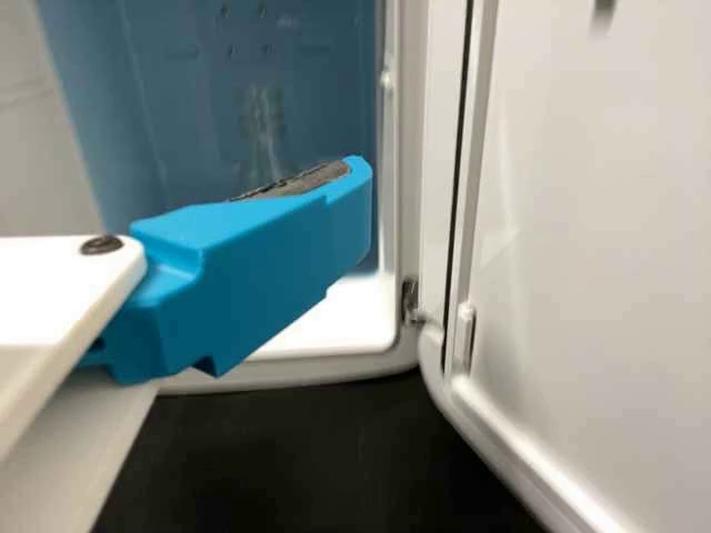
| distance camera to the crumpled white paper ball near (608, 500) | Crumpled white paper ball not found |
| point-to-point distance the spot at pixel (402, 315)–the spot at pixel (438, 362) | 1.5 inches |
